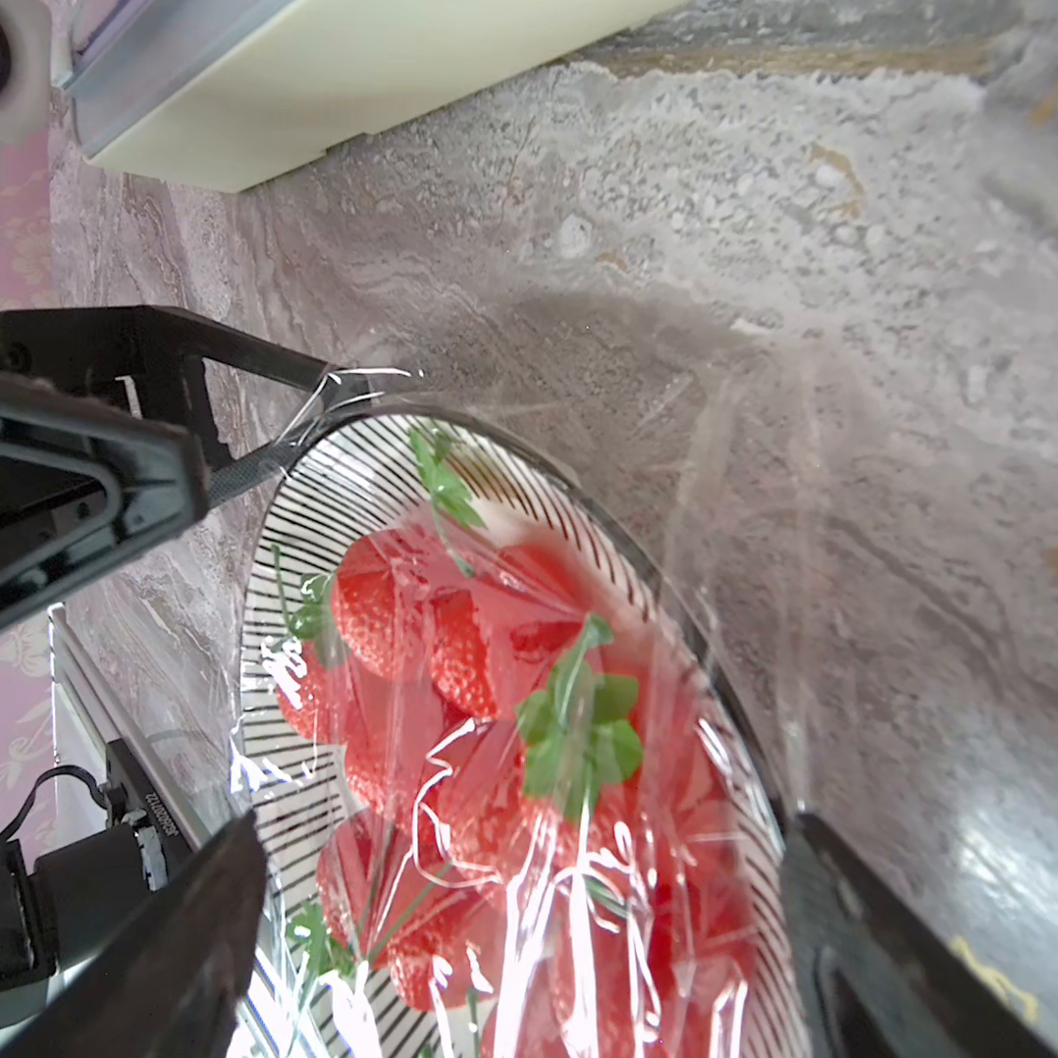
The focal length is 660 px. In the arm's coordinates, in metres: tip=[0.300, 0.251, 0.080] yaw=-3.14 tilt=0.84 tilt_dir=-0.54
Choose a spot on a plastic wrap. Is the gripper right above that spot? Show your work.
Plastic wrap: at (502, 778)
Going straight down, the gripper lands at: (625, 784)
Error right in the picture ≈ -0.029 m
Error up in the picture ≈ -0.009 m
Picture right, in the arm's axes = (cos(yaw), sin(yaw)) = (cos(-3.14), sin(-3.14)) = (-1.000, -0.002)
Picture up, in the arm's axes = (-sin(yaw), cos(yaw)) = (0.002, -1.000)
Move = error right · picture right + error up · picture up = -0.029 · (-1.000, -0.002) + (-0.009) · (0.002, -1.000) = (0.029, 0.009) m
New position = tip + move = (0.300, 0.251) + (0.029, 0.009) = (0.329, 0.260) m
Length of the move = √(0.029² + 0.009²) = 0.030 m
Lined up (within 0.02 m)? 0.030 ≥ 0.02, so no
